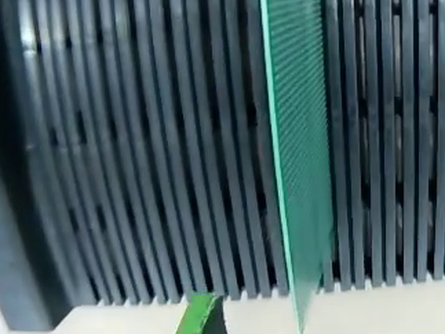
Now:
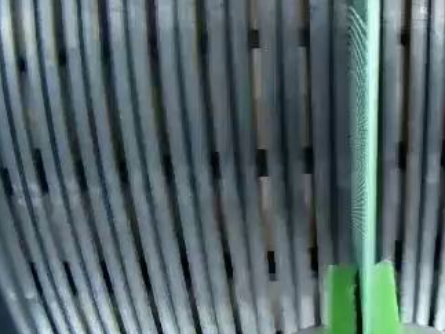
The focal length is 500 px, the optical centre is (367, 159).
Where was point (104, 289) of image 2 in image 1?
[128, 225]
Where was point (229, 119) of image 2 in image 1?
[226, 80]
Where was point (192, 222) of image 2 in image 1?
[199, 164]
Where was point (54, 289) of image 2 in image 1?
[87, 225]
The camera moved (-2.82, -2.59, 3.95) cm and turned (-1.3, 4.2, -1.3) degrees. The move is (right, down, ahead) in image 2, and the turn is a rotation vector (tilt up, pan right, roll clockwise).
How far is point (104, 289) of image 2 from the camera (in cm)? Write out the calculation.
In image 1: (128, 225)
Lens distortion: too large to triangulate
Estimated depth ≈ 16.5 cm
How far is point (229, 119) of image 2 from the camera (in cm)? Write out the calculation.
In image 1: (226, 80)
Lens distortion: too large to triangulate
Estimated depth ≈ 15.4 cm
